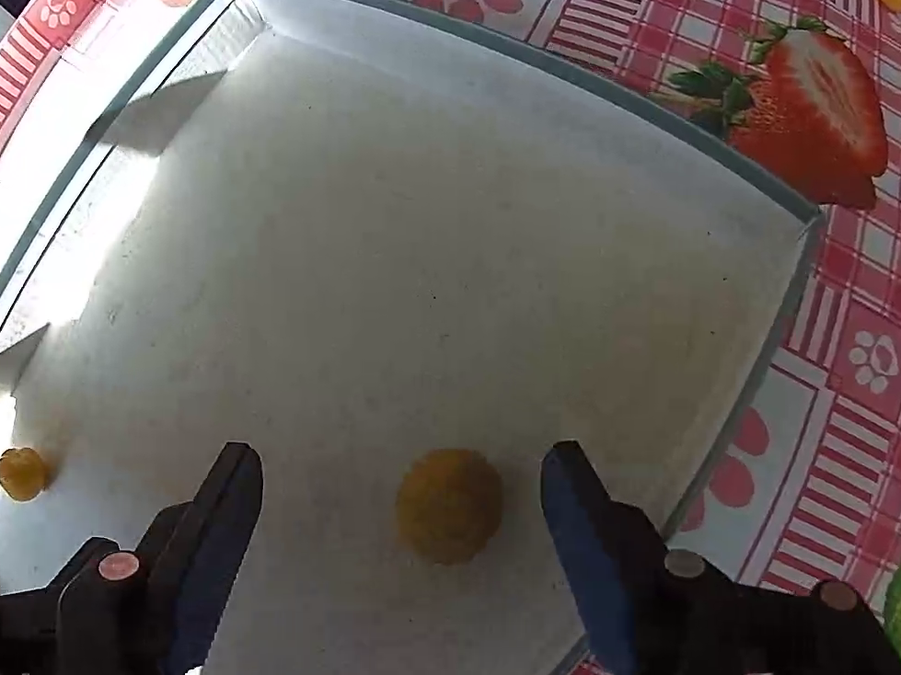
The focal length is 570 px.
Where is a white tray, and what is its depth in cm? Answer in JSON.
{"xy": [375, 235], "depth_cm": 16.5}
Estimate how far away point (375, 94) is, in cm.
17.9
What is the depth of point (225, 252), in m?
0.177
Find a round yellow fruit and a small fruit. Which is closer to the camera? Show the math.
Round yellow fruit: at (447, 507), depth: about 11.9 cm
Small fruit: at (19, 474), depth: about 16.5 cm
Comparison: 11.9 < 16.5
Answer: round yellow fruit
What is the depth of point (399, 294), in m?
0.158
